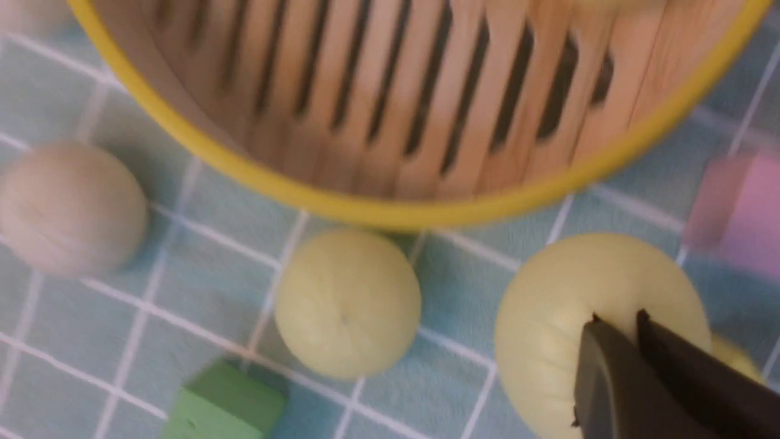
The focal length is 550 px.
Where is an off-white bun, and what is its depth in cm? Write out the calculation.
Pixel: (74, 215)
Endpoints: (74, 144), (74, 276)
Apparent span = 276 − 144 = 132 px
Actual span ≈ 5.0 cm
Distance from the camera = focal length × actual span ÷ apparent span = 550 × 5.0 ÷ 132 = 20.8 cm
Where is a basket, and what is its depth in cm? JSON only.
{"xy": [410, 114], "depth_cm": 19.5}
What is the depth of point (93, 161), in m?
0.21
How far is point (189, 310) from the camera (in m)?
0.24
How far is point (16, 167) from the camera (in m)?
0.20
